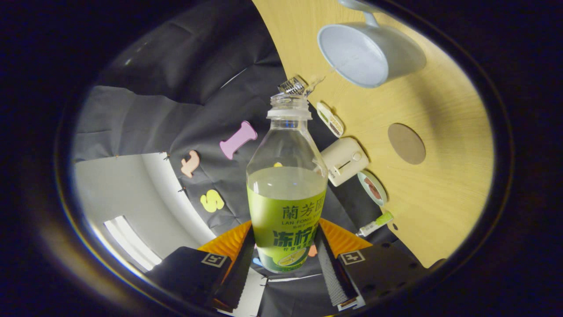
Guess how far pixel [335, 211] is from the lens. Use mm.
About 772 millimeters
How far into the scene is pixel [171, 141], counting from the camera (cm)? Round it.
About 97 centimeters
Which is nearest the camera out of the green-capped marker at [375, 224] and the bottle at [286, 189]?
The bottle
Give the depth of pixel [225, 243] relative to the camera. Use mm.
About 83 millimeters
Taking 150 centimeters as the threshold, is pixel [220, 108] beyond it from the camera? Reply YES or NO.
NO
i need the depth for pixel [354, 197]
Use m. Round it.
About 0.73 meters
